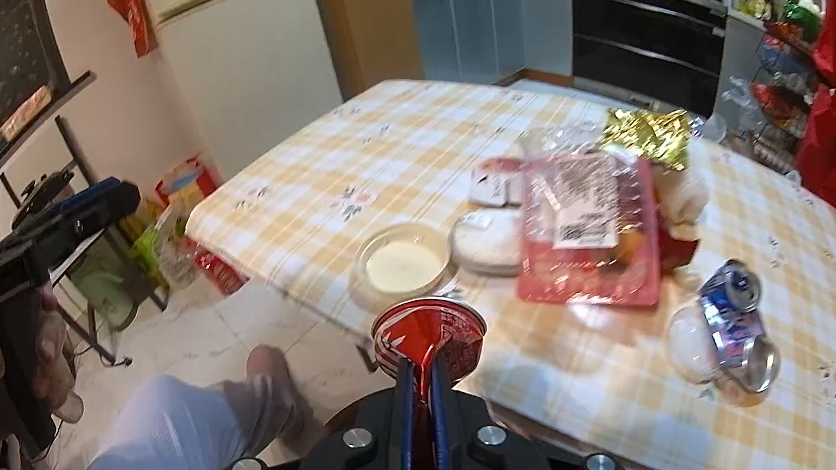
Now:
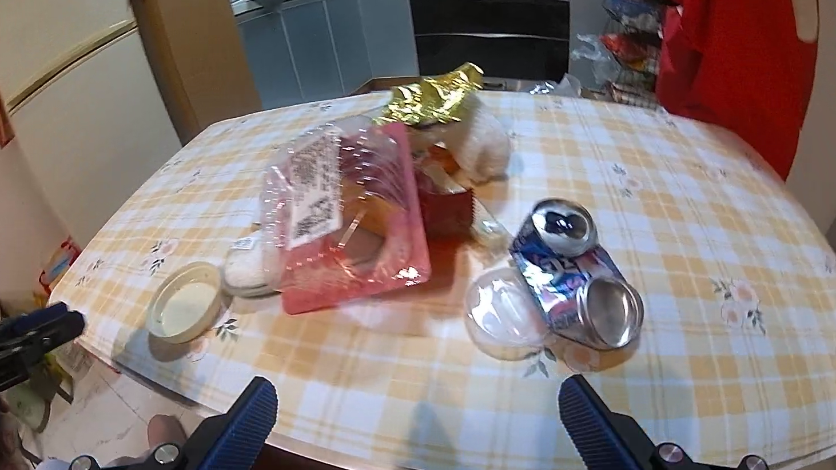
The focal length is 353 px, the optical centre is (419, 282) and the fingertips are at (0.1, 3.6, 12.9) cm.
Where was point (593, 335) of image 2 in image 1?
[747, 379]
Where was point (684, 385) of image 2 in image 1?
[787, 433]
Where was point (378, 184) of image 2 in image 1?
[642, 217]
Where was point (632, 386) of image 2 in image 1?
[759, 424]
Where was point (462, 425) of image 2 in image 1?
[656, 425]
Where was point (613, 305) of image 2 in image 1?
[763, 359]
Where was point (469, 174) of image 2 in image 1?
[672, 215]
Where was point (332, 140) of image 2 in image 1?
[606, 164]
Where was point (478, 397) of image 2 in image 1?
[669, 406]
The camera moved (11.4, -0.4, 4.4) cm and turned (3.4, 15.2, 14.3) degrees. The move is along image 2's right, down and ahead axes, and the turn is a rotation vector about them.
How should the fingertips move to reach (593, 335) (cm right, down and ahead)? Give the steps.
Match in image 1: (747, 379)
Lens distortion: too large to triangulate
Depth by eye ≈ 20.0 cm
Right of the camera ≈ 10.9 cm
Down from the camera ≈ 3.4 cm
Offset = (right, down, depth) - fingertips = (10.9, 3.4, 20.0) - (0.1, 3.6, 12.9) = (10.8, -0.2, 7.1) cm
Between the fingers? no
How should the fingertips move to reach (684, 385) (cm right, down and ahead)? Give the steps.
Match in image 1: (787, 433)
Lens distortion: too large to triangulate
Depth by eye ≈ 18.1 cm
Right of the camera ≈ 17.9 cm
Down from the camera ≈ 6.9 cm
Offset = (right, down, depth) - fingertips = (17.9, 6.9, 18.1) - (0.1, 3.6, 12.9) = (17.8, 3.3, 5.2) cm
Between the fingers? no
